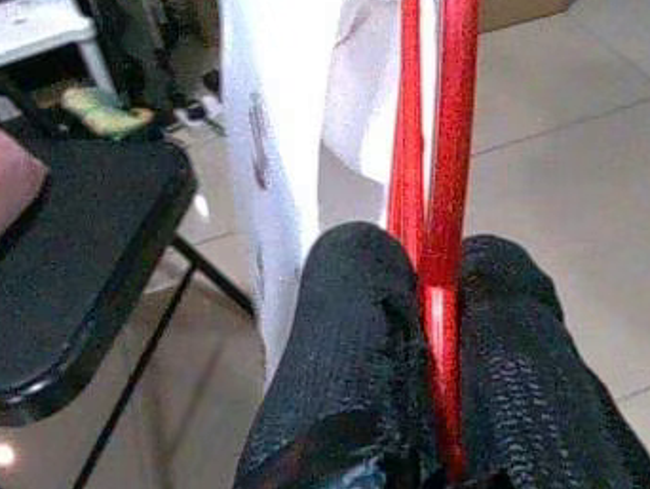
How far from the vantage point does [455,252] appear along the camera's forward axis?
0.08 metres

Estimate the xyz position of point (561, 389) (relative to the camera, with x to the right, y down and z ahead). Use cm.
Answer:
(2.1, 1.2, 6.7)

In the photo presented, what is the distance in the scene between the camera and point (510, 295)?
3.11 inches

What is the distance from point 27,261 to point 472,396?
852mm

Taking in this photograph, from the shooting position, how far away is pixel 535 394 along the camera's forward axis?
0.215 ft

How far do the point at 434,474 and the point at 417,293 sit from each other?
0.070 feet

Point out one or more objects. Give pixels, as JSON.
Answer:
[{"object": "red hanger", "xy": [434, 126]}, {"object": "black folding chair", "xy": [33, 314]}]

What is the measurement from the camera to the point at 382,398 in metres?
0.06

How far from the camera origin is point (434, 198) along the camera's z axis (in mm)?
81

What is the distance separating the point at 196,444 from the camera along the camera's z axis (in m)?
1.07

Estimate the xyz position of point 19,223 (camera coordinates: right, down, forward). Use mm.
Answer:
(-350, -25, 897)

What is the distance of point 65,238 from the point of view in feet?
2.85

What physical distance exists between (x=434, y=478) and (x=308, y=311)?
2.0 cm

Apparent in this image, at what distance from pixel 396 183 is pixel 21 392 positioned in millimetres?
687

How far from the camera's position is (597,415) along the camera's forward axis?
0.07 m
